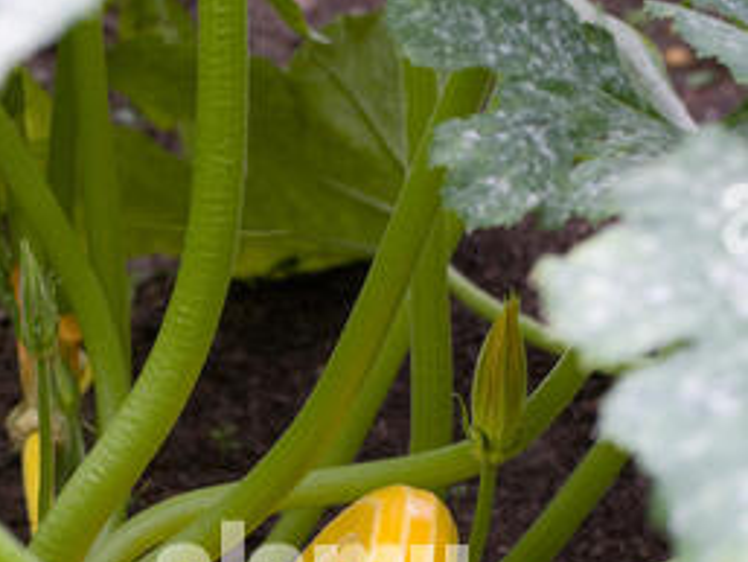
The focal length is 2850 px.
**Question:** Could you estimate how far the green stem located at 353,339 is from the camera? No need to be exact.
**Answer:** From the viewpoint of this photo, the green stem located at 353,339 is 1.14 meters away.

